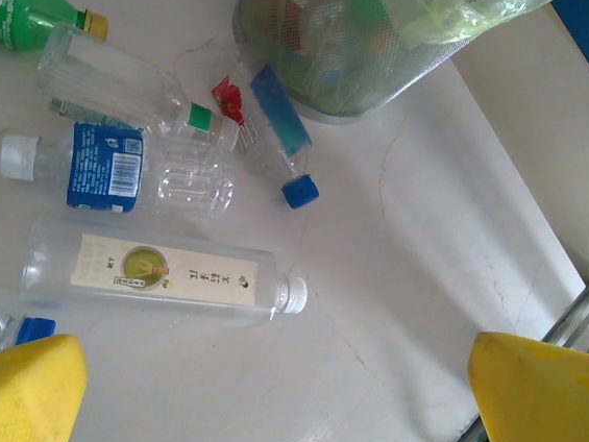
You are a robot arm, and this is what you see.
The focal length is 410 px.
Should the camera pan right to bring the green bottle at (1, 0) to the centre of the shot?
[A] yes [B] no
-> [B] no
If the cream-labelled bottle at (84, 263) gets towed away from the middle of the image, which side goes last, right or left?
[A] right [B] left
-> [A] right
